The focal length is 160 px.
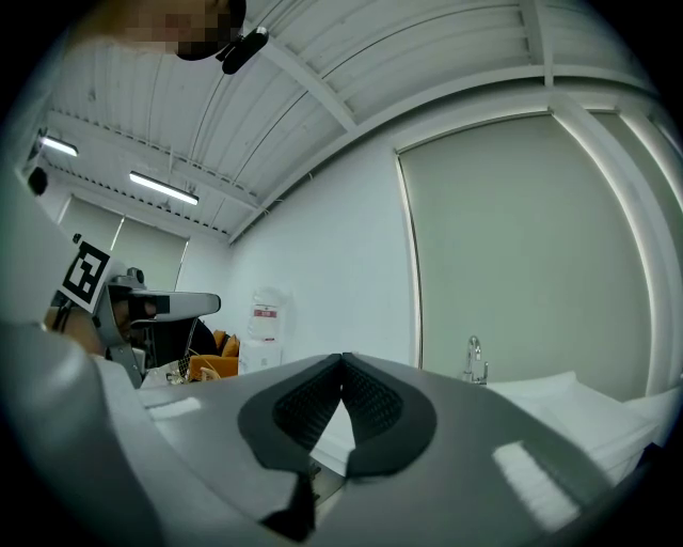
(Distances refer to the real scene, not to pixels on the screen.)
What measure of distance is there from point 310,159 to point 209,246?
325.9 centimetres

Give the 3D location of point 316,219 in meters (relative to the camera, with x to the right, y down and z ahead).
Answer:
(-0.231, -0.486, 1.441)

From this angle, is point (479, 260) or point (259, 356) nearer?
point (479, 260)

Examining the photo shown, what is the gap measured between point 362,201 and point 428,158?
2.129 ft

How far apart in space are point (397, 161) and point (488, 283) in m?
1.119

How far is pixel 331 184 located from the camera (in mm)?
1454

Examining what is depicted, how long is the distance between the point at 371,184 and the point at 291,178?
44.56 inches

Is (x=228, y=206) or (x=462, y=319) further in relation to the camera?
(x=228, y=206)

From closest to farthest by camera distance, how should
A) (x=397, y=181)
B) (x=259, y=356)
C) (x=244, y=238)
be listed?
(x=397, y=181), (x=259, y=356), (x=244, y=238)

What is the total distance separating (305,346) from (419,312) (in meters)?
0.817

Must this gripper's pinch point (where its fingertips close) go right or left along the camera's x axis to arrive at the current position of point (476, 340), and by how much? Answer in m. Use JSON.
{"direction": "right", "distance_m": 0.466}

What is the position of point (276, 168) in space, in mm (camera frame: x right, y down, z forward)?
(-819, -1320, 1763)

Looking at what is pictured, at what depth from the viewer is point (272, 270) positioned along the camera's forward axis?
173.4 cm

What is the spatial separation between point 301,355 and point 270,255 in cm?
126.3

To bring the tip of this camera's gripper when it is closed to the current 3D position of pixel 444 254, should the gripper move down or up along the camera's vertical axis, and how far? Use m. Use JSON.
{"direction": "up", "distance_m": 0.151}

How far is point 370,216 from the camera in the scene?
1039 millimetres

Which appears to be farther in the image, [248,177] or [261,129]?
[248,177]

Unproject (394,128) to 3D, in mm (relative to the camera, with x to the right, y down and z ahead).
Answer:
(470, -1272, 1111)

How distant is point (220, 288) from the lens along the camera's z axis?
3.166 m

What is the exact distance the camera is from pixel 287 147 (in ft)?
4.897

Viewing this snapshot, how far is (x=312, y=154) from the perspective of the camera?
5.187 feet

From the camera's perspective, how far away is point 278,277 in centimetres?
162.3

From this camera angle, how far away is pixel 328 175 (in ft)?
5.075

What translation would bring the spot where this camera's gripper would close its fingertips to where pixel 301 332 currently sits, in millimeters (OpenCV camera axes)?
(-299, 412, 1066)

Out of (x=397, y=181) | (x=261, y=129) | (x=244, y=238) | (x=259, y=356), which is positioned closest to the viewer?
(x=397, y=181)

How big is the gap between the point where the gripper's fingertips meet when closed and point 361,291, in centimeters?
84.0

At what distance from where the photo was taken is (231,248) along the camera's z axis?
137.98 inches
